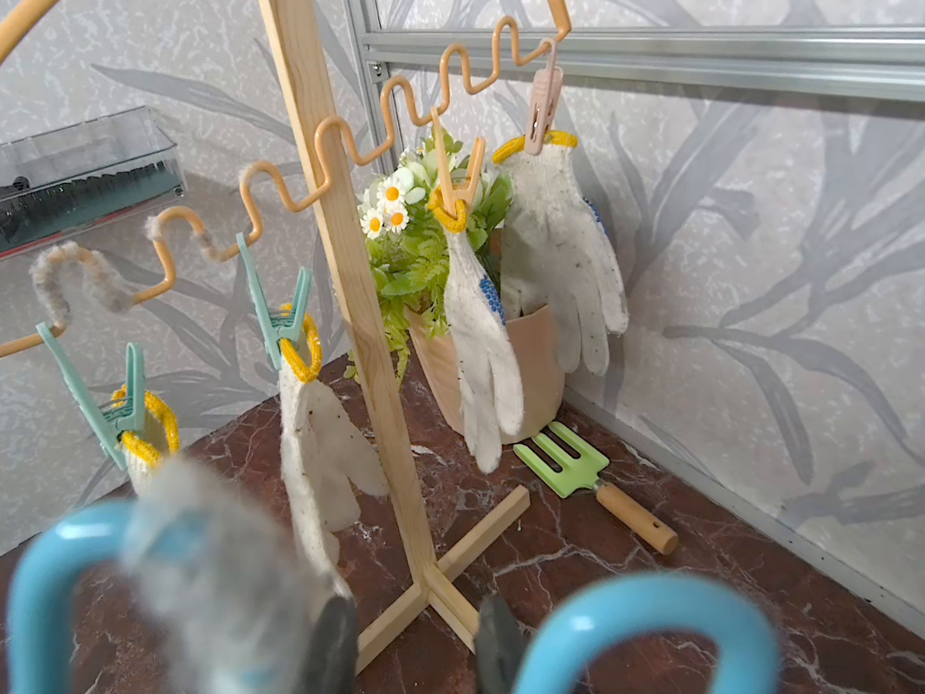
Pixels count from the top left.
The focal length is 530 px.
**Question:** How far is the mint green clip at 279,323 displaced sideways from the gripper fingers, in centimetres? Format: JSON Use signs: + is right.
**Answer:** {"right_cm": -7.4}

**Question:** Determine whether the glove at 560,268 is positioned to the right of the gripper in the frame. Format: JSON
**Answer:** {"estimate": true}

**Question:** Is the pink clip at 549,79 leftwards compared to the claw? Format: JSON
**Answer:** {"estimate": false}

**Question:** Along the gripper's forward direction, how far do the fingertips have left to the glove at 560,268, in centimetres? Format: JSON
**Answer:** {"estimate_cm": 36.7}

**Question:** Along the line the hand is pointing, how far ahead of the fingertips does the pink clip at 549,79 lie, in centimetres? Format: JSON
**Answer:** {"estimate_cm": 35.2}

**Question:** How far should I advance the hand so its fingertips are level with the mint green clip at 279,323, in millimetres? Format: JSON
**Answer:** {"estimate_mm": 195}

